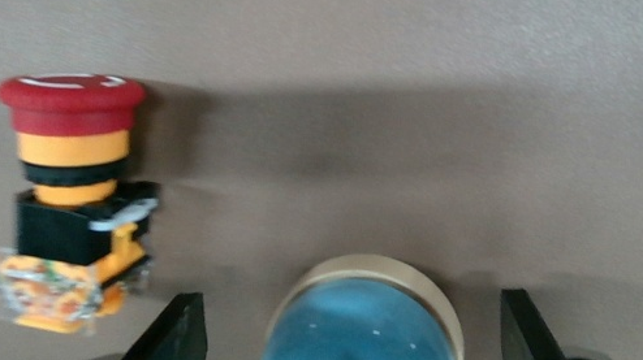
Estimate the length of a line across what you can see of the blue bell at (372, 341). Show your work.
Actual span ≈ 6.0 cm
Edge pixels: (266, 341), (464, 341)
Span in the image = 464 - 266 = 198 px
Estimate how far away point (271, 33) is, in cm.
16.3
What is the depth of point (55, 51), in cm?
17.4
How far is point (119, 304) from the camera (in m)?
0.165
